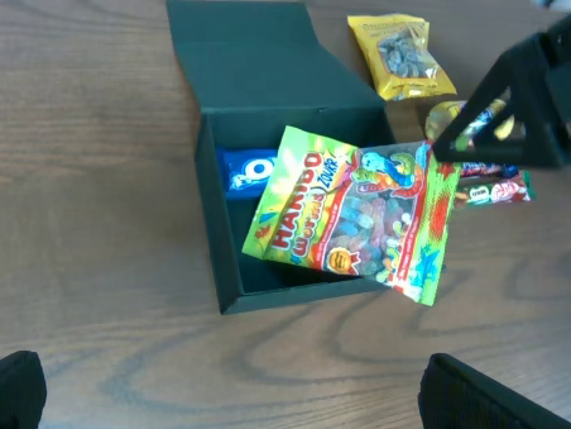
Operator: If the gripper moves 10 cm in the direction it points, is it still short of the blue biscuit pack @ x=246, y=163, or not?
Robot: yes
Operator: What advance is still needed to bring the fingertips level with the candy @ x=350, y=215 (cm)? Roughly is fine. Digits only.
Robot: 27
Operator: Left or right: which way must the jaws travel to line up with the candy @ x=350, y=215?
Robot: right
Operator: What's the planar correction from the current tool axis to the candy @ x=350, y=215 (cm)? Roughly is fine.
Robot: right 11 / down 8
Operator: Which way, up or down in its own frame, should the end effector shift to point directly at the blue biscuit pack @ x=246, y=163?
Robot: down
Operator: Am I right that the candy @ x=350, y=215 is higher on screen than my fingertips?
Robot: yes
